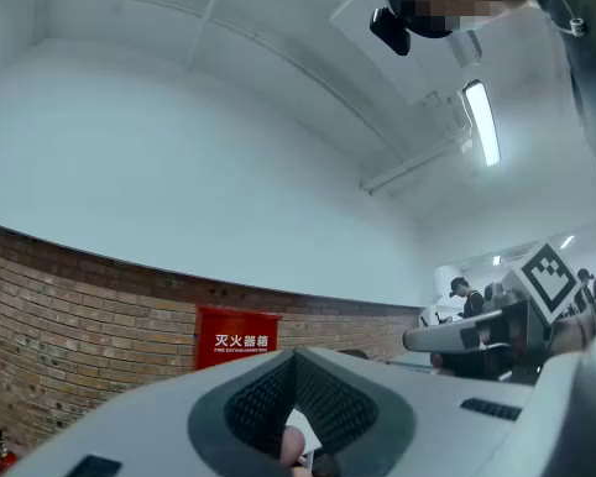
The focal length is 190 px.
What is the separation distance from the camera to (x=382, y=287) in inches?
75.52

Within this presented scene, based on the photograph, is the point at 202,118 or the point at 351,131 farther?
the point at 351,131

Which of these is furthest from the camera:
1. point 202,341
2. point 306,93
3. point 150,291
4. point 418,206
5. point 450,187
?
point 418,206

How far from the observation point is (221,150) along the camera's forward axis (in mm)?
1192

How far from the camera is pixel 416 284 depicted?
2.58 meters

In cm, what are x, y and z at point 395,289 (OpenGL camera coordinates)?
(120.3, -61.6, -208.5)

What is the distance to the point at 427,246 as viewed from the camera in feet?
10.21

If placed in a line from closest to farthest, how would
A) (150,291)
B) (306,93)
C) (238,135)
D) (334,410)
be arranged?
(334,410), (150,291), (238,135), (306,93)

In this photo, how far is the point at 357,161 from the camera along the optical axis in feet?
7.81

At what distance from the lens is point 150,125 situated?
0.90 metres

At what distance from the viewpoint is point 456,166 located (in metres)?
2.08

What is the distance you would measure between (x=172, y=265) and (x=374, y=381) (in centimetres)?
99.0

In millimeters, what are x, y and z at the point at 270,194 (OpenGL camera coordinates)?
(-201, 323, -1334)

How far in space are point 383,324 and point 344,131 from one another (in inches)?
92.15

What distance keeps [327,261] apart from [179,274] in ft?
3.50

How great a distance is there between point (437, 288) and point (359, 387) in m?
3.88

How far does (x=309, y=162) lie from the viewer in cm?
177.4

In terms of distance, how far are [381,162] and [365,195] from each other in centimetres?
58.0

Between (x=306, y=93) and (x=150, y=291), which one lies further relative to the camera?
(x=306, y=93)

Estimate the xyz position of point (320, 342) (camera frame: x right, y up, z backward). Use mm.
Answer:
(192, -853, -1368)

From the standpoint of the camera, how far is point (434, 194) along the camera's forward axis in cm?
263.0

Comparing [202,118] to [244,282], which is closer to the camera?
[244,282]

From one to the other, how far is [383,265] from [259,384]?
7.419ft
